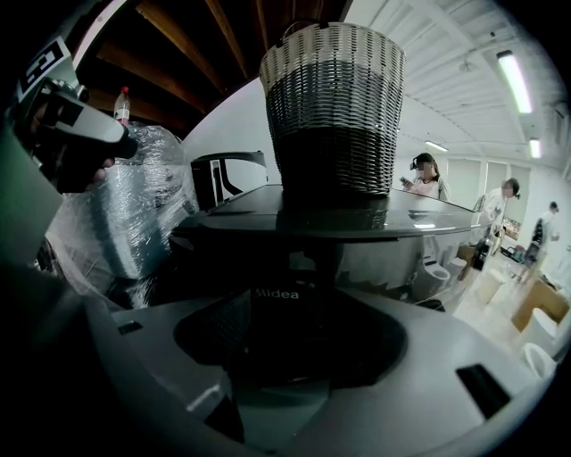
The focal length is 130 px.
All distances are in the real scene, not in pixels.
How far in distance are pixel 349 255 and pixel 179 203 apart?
0.561m

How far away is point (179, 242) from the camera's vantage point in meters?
0.099

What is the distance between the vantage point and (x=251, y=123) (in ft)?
4.000

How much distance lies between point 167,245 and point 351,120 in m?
0.594

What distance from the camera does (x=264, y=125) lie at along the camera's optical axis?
124.0cm

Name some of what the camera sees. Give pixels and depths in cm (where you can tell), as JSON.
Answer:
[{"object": "woven basket", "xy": [332, 106], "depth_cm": 21.1}, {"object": "detergent drawer", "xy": [281, 308]}]

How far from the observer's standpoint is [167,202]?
348mm

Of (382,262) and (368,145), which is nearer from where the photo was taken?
(382,262)

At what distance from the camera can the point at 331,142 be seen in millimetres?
239

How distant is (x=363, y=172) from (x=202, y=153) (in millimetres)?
1699

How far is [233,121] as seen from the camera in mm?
1195

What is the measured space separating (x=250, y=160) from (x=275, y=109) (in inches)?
28.31

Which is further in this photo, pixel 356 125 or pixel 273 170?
pixel 273 170

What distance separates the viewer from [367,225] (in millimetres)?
100

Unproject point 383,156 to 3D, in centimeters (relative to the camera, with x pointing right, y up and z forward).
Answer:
(21.1, 14.9, 24.5)

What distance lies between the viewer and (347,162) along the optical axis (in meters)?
0.246

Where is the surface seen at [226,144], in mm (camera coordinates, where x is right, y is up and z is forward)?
(-683, 877, 1281)
